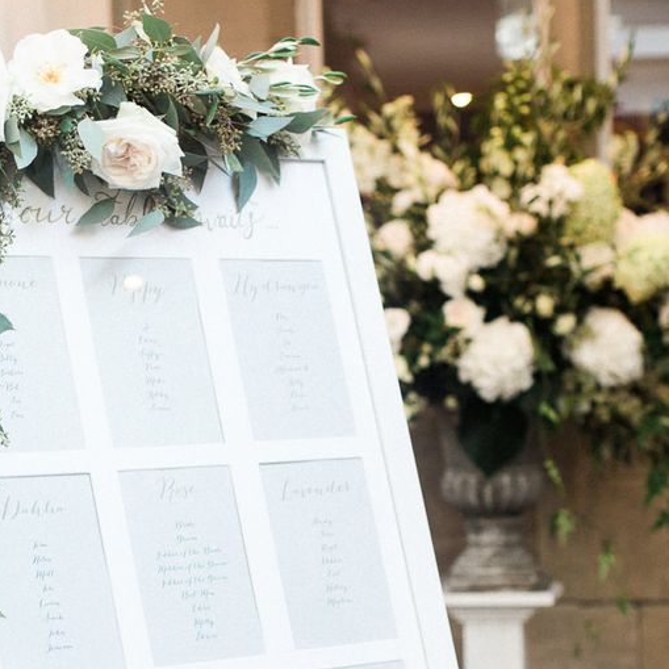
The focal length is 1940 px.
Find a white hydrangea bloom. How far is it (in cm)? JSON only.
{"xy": [498, 360], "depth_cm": 294.5}
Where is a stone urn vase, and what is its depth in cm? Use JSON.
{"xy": [492, 517], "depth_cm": 311.7}
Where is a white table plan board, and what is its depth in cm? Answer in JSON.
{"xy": [200, 475], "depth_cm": 198.6}
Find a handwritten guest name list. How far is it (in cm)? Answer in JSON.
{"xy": [50, 580], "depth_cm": 187.4}
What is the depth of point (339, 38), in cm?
370.4
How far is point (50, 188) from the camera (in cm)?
198.5
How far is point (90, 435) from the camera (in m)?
1.949
